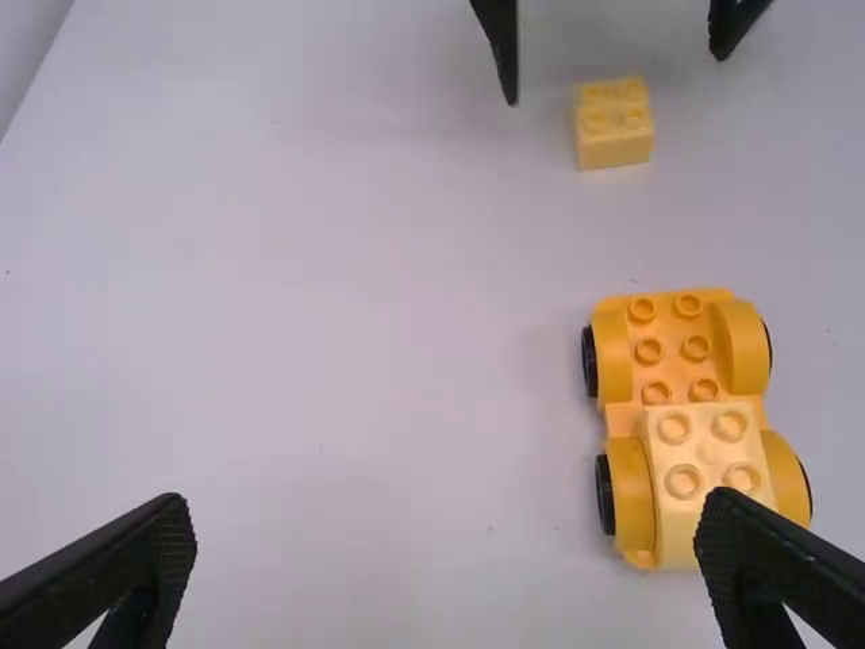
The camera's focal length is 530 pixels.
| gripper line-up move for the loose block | right by 3.0 inches, up by 2.0 inches |
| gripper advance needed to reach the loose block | 7.2 inches |
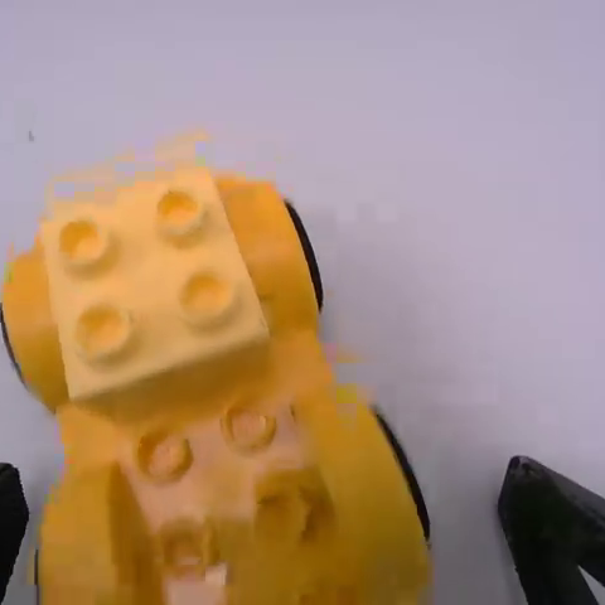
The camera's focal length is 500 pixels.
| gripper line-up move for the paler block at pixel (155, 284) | left by 0.7 inches, up by 1.6 inches |
